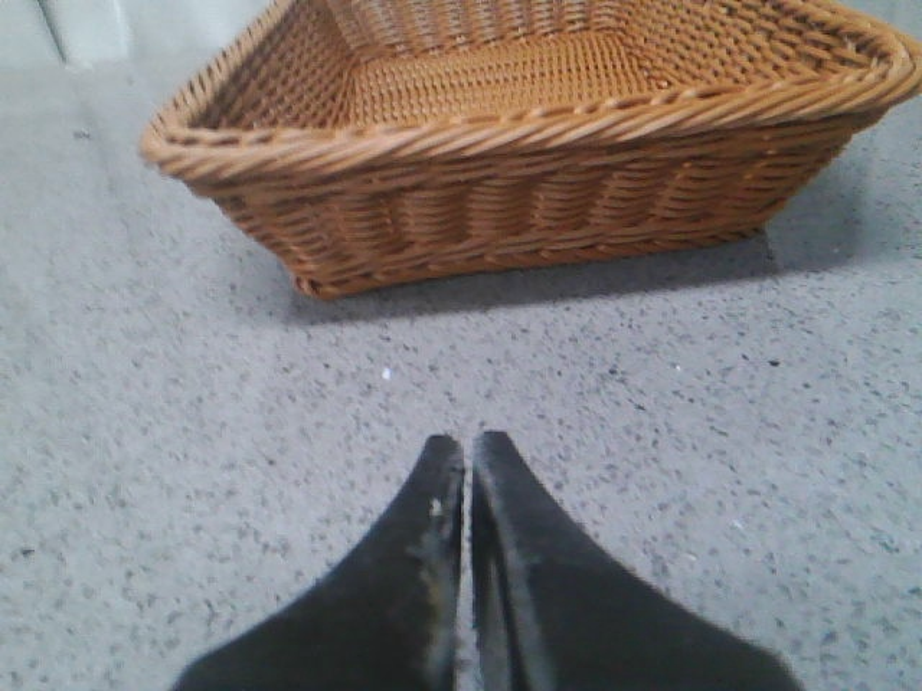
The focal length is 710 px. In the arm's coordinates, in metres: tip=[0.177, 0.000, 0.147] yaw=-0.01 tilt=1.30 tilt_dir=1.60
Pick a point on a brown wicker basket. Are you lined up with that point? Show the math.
Brown wicker basket: at (389, 140)
Where the gripper would land if it went straight down: (474, 660)
Offset right in the picture ~ -0.019 m
Offset up in the picture ~ 0.113 m
Picture right, in the arm's axes = (cos(yaw), sin(yaw)) = (cos(-0.01), sin(-0.01)) = (1.000, -0.010)
Picture up, in the arm's axes = (-sin(yaw), cos(yaw)) = (0.010, 1.000)
Move = offset right * picture right + offset up * picture up = -0.019 * (1.000, -0.010) + 0.113 * (0.010, 1.000) = (-0.018, 0.113) m
New position = tip + move = (0.177, 0.000) + (-0.018, 0.113) = (0.159, 0.113) m
Length of the move = sqrt((-0.018)**2 + 0.113**2) = 0.114 m
Lined up (within 0.02 m)? 0.114 >= 0.02, so no
